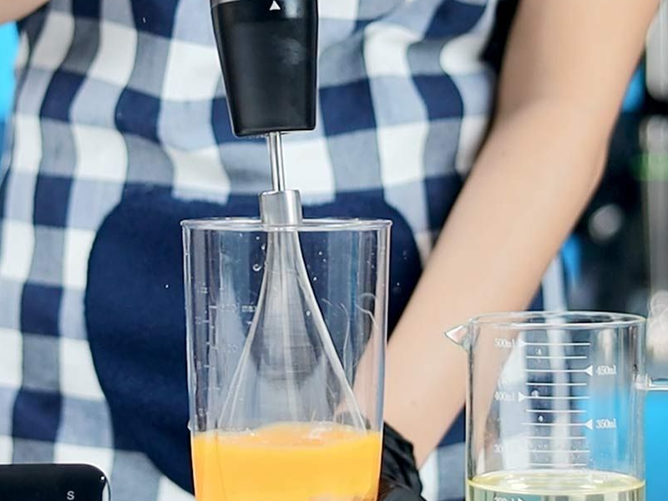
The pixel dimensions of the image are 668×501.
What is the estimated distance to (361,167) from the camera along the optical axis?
3.70 ft

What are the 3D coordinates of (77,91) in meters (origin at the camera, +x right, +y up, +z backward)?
(-0.18, 0.11, -1.12)

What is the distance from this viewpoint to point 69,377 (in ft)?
3.66

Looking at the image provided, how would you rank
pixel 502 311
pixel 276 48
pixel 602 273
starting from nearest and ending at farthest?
pixel 276 48, pixel 502 311, pixel 602 273

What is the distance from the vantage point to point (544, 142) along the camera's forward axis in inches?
43.6

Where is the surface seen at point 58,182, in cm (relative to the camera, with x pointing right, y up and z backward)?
(-19, 5, -113)

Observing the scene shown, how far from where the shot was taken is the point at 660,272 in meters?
2.10

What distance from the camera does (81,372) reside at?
1113mm

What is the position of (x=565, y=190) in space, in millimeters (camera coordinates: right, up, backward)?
(157, 40, -1098)

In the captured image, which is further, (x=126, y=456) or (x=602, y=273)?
(x=602, y=273)

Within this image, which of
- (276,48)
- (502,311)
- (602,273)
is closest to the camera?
(276,48)

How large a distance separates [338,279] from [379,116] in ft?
1.43

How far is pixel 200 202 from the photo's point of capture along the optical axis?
1.10 metres

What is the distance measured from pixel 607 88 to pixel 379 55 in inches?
6.3

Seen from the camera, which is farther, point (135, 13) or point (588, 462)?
point (135, 13)

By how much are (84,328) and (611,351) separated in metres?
0.50

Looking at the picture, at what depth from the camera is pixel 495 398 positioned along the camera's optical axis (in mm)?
721

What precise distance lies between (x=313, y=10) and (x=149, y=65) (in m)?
0.45

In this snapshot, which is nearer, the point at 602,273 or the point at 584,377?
the point at 584,377

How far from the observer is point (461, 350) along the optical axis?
1.01 m

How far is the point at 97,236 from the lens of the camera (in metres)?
1.11

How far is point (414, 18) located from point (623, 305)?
1.08m

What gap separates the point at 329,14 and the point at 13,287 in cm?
29
